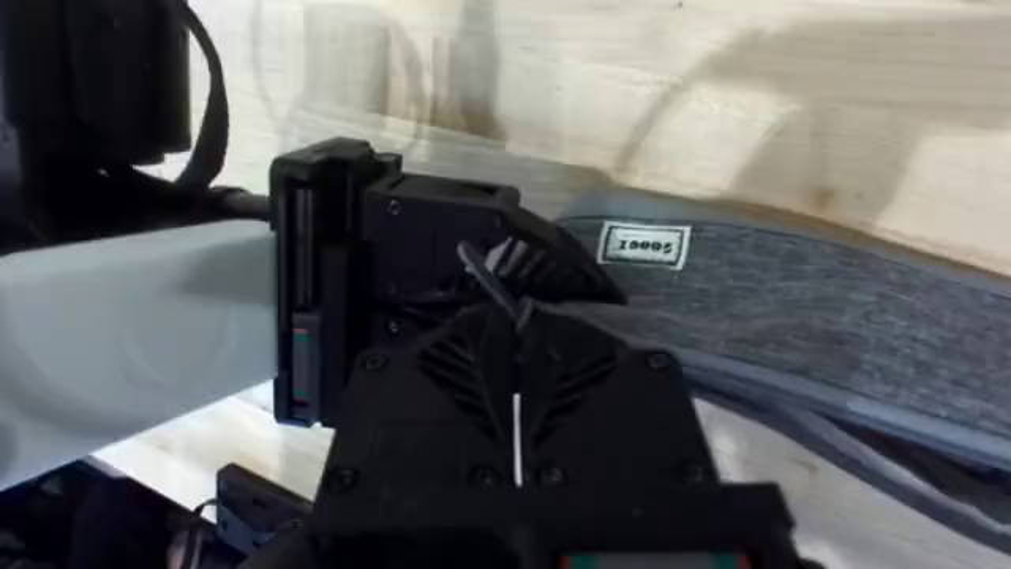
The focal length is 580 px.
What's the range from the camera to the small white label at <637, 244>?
Maybe 243 mm.

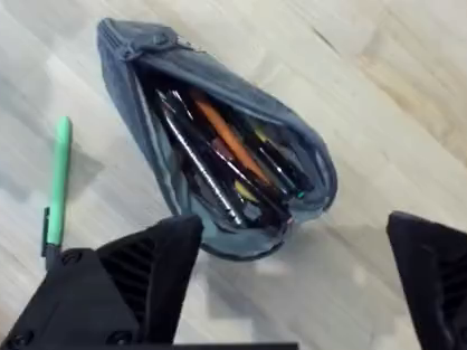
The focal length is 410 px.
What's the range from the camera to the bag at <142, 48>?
Maybe 280 mm.

